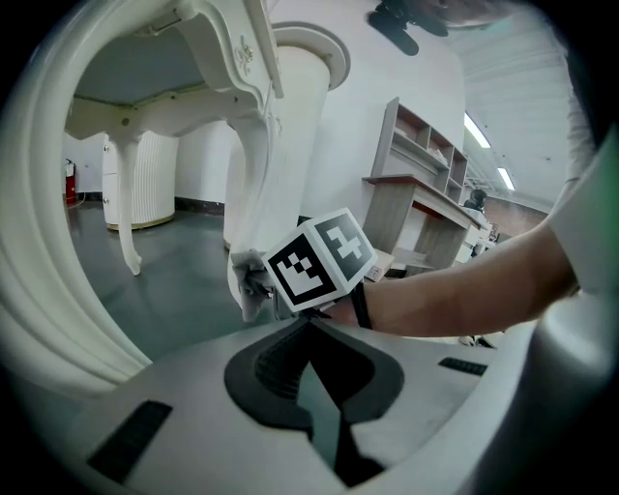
Operator: Between the spot at pixel (365, 300) and the spot at pixel (182, 324), what's the distance?
[a] 30.9 centimeters [b] 14.6 centimeters [c] 6.9 centimeters
Robot: a
Operator: Depth reading at the spot at pixel (182, 324)?
[a] 41.4 centimeters [b] 20.2 centimeters [c] 4.8 centimeters [d] 9.8 centimeters
Robot: b
Operator: For this image, determine the depth of the spot at pixel (281, 223).
[a] 24.7 centimeters [b] 47.3 centimeters
Robot: b
Operator: Please identify which of the spot at pixel (302, 219) and the spot at pixel (239, 200) is nearest the camera.
[a] the spot at pixel (302, 219) [b] the spot at pixel (239, 200)
Robot: b
Operator: What's the distance from my viewpoint to the spot at pixel (365, 300)?
[a] 7.0 centimeters [b] 13.3 centimeters [c] 3.7 centimeters [d] 1.9 centimeters
Robot: b
